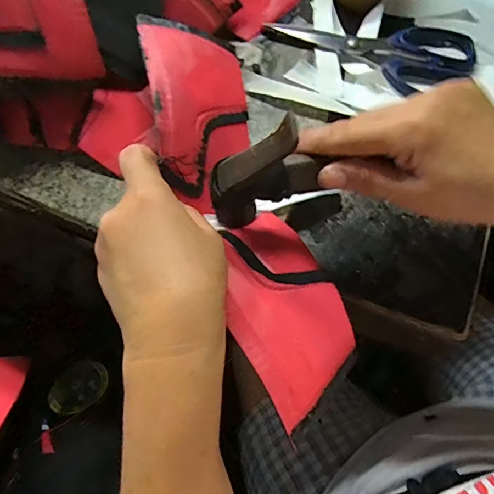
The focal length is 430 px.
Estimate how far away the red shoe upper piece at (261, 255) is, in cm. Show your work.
Edge pixels: (144, 15), (315, 407)
Actual size ≈ 29.2 cm
Size in the image = √((315 − 144)² + (407 − 15)²) = 428 px
Distance from the camera = focal length × actual size ÷ size in the image = 430 × 29.2 ÷ 428 = 29.3 cm
